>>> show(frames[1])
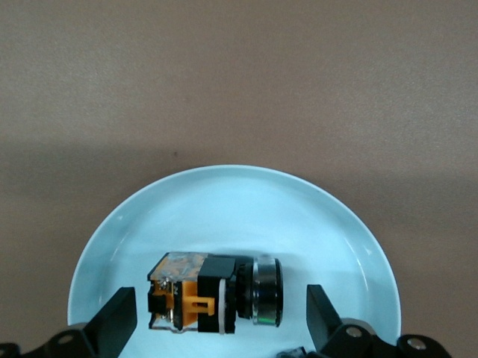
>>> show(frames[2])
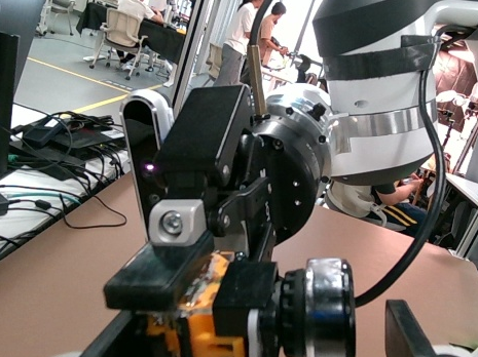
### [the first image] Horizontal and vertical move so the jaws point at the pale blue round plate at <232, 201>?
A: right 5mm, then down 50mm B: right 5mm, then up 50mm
B

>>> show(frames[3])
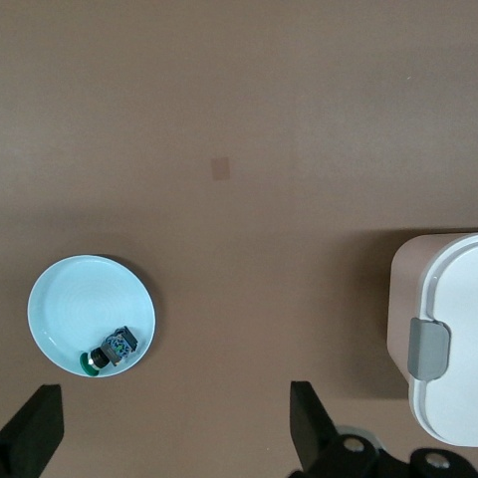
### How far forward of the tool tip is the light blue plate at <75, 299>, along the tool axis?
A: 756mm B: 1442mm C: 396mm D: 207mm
C

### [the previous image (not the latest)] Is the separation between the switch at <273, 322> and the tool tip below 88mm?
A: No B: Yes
B

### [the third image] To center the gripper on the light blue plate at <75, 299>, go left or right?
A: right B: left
B

